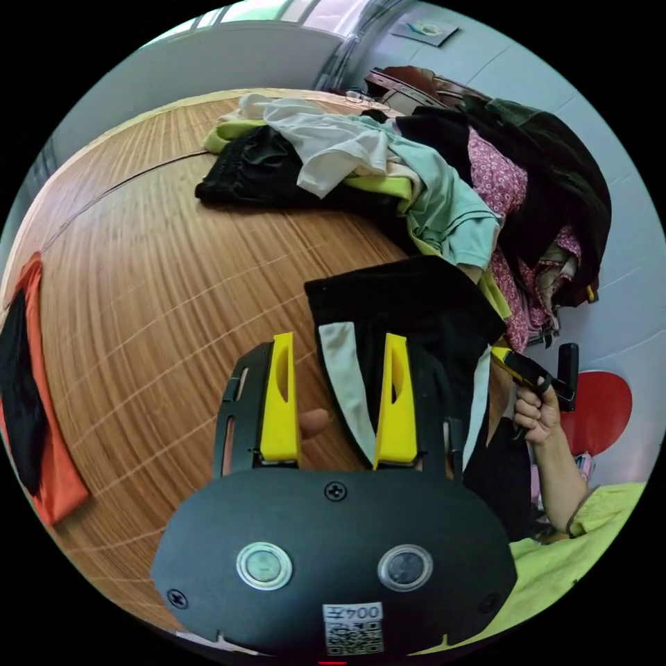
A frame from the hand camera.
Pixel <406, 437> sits 0.066 metres from the camera.
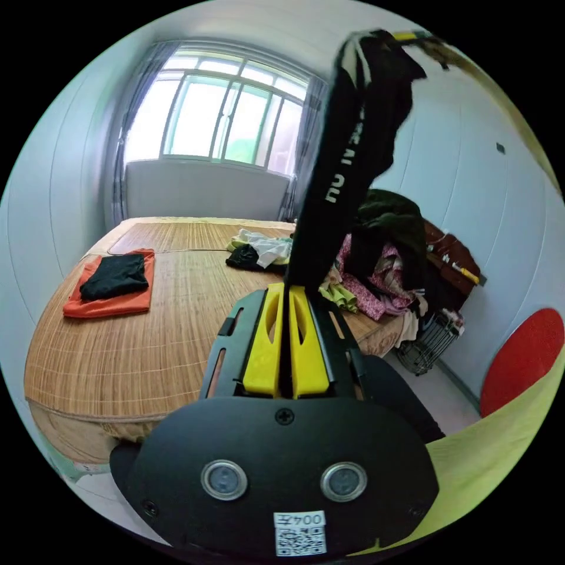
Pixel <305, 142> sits 2.085 metres from the camera.
